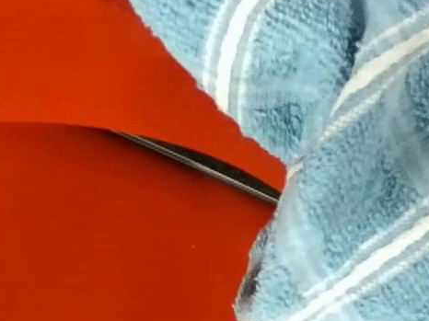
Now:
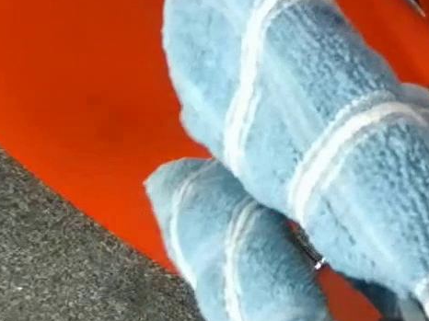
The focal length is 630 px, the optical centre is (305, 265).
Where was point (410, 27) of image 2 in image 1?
hidden
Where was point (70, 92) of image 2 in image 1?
out of view
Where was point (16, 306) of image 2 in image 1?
out of view
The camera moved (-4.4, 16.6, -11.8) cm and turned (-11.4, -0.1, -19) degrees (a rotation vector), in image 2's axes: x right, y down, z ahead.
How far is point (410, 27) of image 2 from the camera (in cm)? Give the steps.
Same point in image 1: hidden, so can't triangulate
Depth by eye: about 70.4 cm
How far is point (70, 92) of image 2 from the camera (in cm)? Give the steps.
Same point in image 1: out of view, so can't triangulate
Depth by eye: about 68.6 cm
